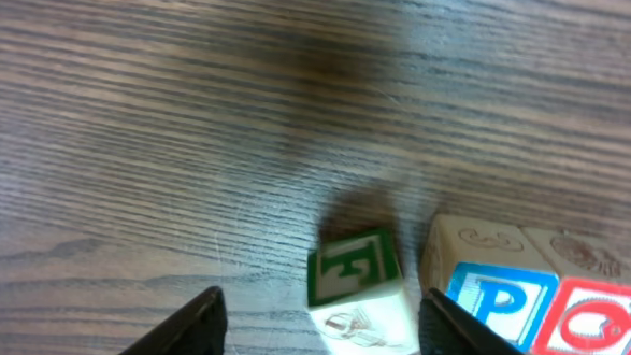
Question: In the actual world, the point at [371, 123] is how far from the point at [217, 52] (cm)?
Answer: 5.6

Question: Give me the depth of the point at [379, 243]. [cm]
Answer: 12.2

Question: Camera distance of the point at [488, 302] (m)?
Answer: 0.100

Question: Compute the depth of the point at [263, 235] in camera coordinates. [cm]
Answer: 13.7

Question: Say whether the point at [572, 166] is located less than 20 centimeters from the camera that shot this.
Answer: Yep.

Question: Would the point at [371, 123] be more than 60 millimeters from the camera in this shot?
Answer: Yep.

